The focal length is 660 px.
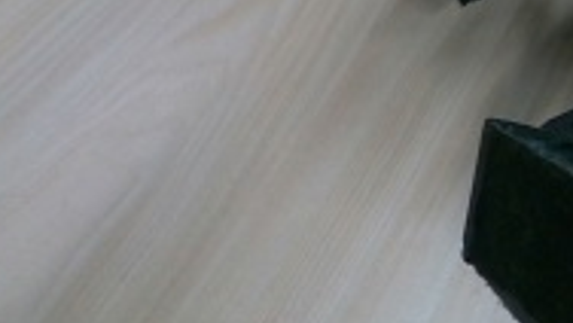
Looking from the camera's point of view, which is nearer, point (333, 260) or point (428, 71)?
point (333, 260)

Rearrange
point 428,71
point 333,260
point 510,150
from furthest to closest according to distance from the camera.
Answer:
1. point 428,71
2. point 333,260
3. point 510,150

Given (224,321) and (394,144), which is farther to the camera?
(394,144)

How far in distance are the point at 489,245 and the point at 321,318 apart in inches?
6.62

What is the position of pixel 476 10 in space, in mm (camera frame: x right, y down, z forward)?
(95, -77, 354)

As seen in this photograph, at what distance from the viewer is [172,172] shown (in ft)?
0.879

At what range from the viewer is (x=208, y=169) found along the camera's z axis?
0.896ft

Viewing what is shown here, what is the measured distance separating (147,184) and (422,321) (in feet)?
0.387

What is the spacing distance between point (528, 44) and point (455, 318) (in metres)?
0.153

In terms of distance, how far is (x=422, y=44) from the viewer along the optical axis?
1.101ft

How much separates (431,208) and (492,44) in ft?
0.335

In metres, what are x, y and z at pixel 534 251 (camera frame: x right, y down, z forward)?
(0.030, 0.011, 0.091)

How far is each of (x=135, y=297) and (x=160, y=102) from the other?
8.5 centimetres

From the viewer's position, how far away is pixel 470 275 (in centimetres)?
28.6

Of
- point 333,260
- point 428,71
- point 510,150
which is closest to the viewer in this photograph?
point 510,150

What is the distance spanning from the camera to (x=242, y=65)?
0.300m

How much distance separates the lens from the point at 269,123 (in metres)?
0.291

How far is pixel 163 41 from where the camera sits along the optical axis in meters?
0.295

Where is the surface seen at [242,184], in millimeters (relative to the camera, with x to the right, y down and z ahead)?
(-19, 9, 274)

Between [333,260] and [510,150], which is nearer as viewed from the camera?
[510,150]

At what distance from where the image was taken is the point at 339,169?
291 millimetres

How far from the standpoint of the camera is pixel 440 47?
1.106 ft

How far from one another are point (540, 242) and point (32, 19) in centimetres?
25.0
